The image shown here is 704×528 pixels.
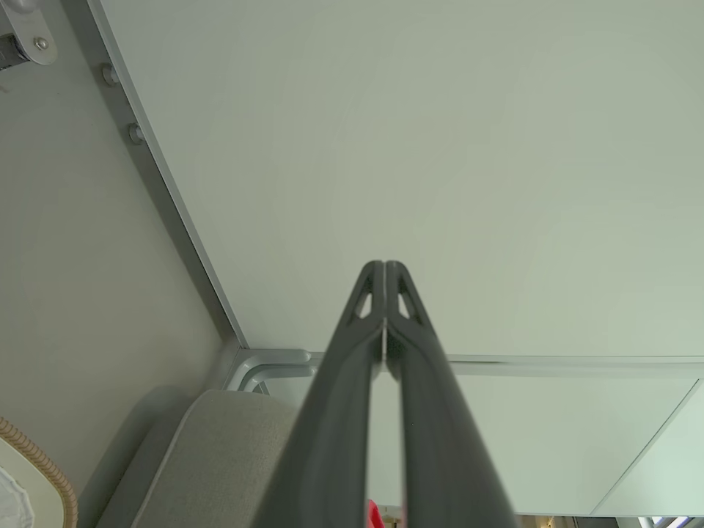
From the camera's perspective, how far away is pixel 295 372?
0.92 meters

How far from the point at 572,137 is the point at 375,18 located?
323 millimetres

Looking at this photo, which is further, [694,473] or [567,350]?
[694,473]

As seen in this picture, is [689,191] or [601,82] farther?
[689,191]

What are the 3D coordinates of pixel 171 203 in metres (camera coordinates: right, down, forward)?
(-0.371, -0.125, 0.750)

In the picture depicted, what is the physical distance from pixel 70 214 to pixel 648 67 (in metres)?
0.83

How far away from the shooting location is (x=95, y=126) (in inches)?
22.48

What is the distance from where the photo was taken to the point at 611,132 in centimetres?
47.8

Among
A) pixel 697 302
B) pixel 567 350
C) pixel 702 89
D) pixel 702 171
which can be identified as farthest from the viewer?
pixel 567 350

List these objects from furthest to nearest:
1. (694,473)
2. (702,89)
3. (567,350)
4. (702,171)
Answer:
(694,473)
(567,350)
(702,171)
(702,89)

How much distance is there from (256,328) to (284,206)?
34.8 centimetres

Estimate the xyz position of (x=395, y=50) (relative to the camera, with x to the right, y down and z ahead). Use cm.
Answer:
(5.9, -28.6, 46.4)

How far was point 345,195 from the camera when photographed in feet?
2.01

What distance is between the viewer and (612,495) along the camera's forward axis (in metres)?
1.10

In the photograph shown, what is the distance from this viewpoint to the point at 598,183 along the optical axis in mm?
525

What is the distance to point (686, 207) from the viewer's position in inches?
20.64

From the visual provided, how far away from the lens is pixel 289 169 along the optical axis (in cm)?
59.7

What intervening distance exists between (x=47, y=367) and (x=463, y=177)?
66.1 cm

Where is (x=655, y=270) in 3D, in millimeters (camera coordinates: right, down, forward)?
(549, 13, 603)

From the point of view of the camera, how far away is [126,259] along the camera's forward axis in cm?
63.8

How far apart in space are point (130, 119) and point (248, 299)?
1.341 ft

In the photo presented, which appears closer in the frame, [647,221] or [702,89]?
[702,89]

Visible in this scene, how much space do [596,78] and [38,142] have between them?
2.479ft
